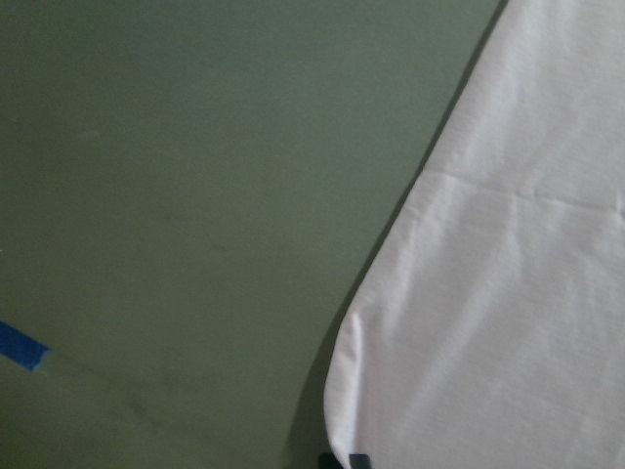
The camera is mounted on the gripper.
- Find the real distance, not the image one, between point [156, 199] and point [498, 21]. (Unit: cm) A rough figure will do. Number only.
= 14
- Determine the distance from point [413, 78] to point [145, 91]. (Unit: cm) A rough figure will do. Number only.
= 10
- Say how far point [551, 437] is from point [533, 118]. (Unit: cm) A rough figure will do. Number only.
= 11
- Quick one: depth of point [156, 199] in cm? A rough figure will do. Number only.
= 16
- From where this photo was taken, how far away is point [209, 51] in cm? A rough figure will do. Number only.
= 17
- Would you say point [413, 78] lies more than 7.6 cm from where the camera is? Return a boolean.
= True
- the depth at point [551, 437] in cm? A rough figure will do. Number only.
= 15
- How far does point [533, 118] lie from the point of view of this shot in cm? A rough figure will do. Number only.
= 16
